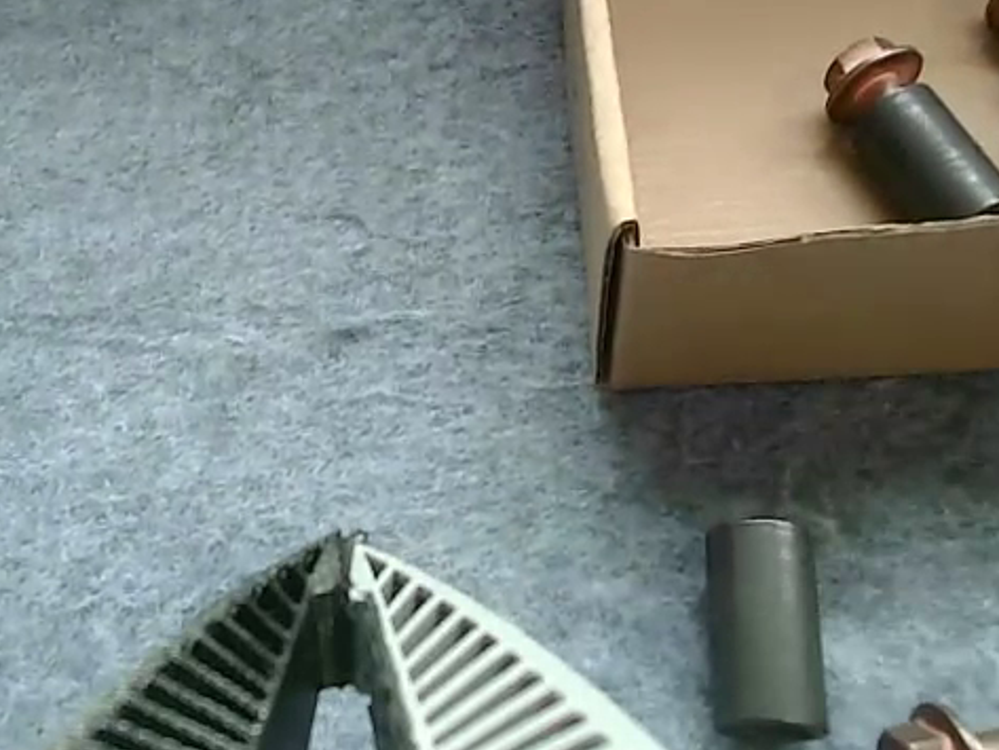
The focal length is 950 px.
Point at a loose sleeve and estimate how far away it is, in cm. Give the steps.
Position in the image: (765, 628)
Endpoints: (755, 518), (771, 731)
Size in the image = √((771 − 755)² + (731 − 518)²) = 214 px
True size ≈ 3.5 cm
Depth = focal length × true size / size in the image = 950 × 3.5 / 214 = 15.5 cm
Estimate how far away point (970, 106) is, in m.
0.215
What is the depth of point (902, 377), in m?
0.189
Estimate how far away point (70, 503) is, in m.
0.206
